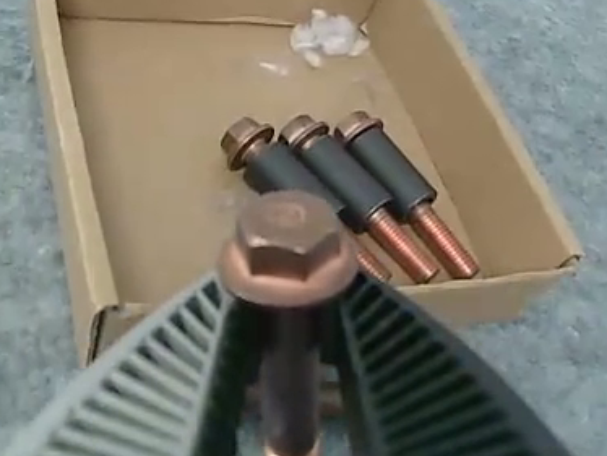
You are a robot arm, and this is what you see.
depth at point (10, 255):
20cm
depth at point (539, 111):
29cm
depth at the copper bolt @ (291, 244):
11cm
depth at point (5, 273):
19cm
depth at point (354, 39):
28cm
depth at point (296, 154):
24cm
